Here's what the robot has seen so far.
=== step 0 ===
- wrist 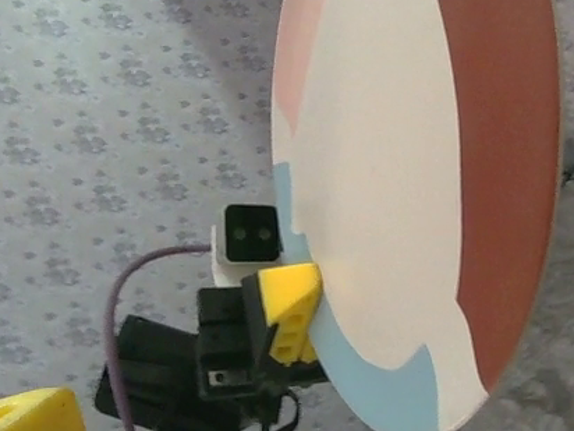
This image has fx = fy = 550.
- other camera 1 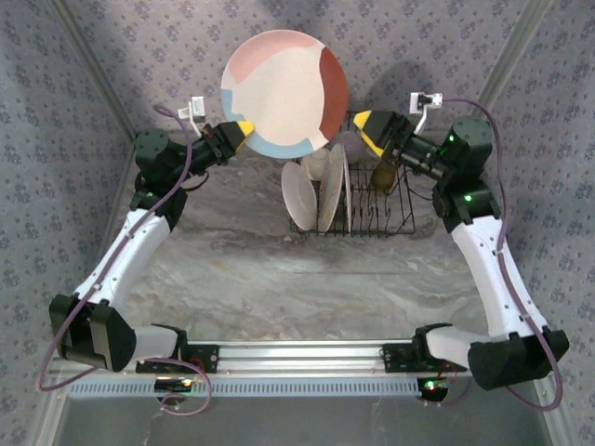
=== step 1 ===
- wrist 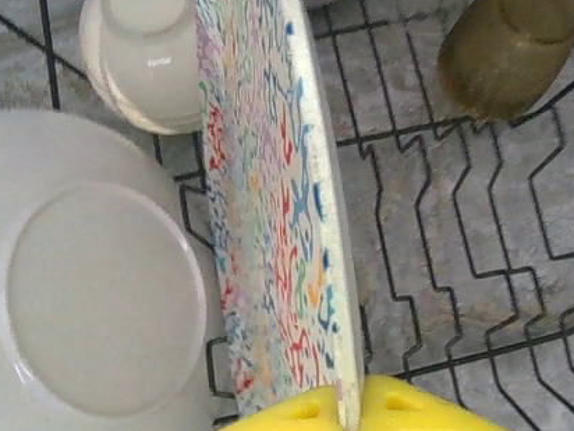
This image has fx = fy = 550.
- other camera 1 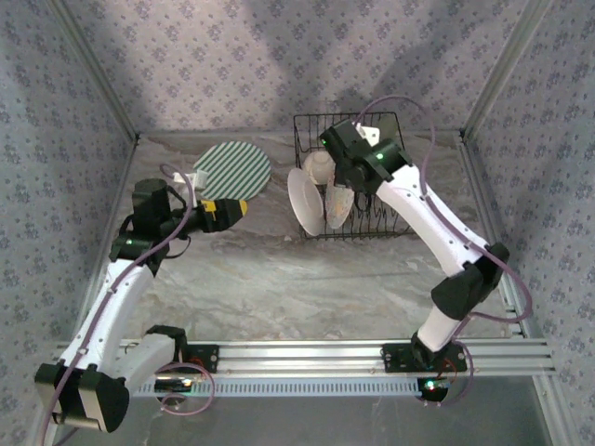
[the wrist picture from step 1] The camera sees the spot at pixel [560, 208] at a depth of 35.2 centimeters.
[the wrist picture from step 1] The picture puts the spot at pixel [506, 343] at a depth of 33.9 centimeters.
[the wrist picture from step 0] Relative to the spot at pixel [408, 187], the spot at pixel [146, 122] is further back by 60.3 centimeters.
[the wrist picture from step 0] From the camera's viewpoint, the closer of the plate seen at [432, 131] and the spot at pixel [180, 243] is the plate seen at [432, 131].
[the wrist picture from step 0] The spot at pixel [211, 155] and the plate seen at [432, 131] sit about 65.9 centimeters from each other.
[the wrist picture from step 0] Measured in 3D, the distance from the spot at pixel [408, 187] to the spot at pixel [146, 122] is 66.5 centimeters.
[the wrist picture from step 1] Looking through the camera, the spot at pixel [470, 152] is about 36.4 centimeters away.
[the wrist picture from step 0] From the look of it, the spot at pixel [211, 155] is 82.6 centimeters from the camera.
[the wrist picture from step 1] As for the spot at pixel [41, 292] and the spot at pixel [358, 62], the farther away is the spot at pixel [358, 62].
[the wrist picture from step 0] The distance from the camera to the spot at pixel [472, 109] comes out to 15.6 centimeters.
